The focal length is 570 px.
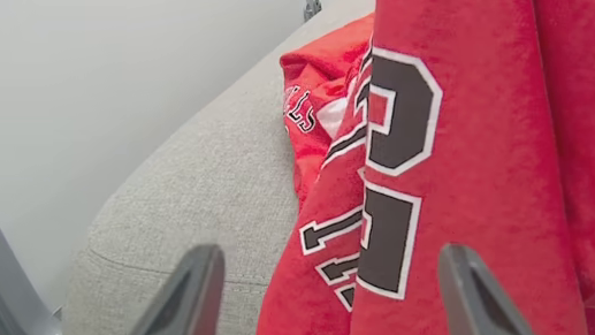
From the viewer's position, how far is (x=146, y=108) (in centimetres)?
88.7

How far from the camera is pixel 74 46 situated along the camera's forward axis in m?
0.75

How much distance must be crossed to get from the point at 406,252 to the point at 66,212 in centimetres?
63.8

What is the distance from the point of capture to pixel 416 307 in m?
0.19

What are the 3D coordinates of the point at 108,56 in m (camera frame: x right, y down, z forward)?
(-0.255, -0.150, 0.807)

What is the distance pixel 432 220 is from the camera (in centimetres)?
18.2

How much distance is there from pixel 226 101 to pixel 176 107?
45.3cm

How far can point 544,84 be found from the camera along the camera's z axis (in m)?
0.17

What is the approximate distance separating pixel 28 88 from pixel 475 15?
62.5 centimetres

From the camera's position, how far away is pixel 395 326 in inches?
7.46

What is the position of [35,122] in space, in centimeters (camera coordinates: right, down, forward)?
(-30.3, -5.1, 68.6)

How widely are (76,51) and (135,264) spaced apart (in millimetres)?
481

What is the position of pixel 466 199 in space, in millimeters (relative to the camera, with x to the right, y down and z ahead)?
(55, 10, 176)

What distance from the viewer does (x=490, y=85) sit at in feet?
0.55

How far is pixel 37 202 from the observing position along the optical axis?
68.9 cm

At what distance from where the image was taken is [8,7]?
0.65 m
